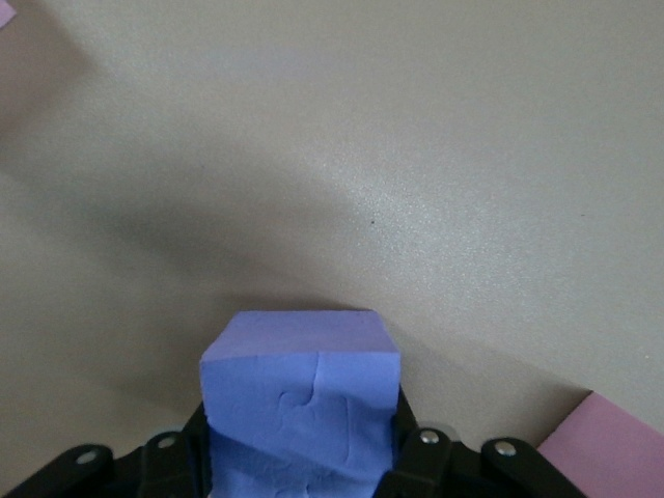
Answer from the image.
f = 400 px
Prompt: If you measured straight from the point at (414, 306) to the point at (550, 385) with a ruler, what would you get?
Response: 7.3 cm

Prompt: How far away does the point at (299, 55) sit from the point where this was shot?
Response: 16.7 cm

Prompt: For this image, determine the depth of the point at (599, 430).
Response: 16.6 cm

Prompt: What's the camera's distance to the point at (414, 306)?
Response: 17.7 cm

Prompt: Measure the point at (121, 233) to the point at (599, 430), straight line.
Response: 21.7 cm

